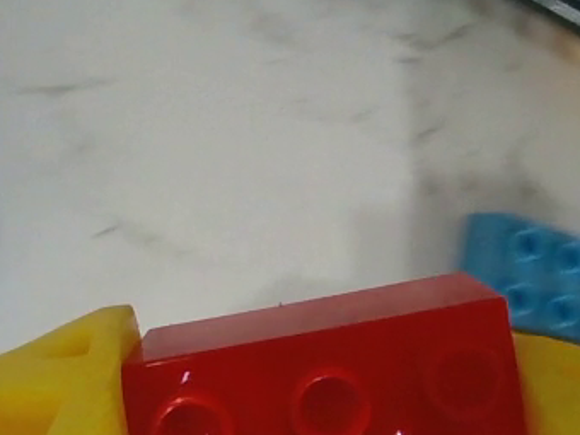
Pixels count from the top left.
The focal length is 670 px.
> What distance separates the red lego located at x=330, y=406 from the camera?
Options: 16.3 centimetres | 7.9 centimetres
7.9 centimetres
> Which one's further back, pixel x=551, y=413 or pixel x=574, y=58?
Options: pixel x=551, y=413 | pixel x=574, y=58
pixel x=574, y=58
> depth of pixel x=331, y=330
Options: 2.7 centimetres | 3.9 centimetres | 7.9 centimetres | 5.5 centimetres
7.9 centimetres
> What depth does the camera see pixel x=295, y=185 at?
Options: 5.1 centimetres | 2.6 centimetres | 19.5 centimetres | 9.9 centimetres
19.5 centimetres
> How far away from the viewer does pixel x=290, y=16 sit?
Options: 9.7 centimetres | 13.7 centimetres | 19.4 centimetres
19.4 centimetres
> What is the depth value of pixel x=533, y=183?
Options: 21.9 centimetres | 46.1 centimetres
21.9 centimetres
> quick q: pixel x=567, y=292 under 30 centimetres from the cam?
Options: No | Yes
Yes
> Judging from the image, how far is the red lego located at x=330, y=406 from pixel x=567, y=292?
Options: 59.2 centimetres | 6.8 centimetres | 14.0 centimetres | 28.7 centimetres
14.0 centimetres
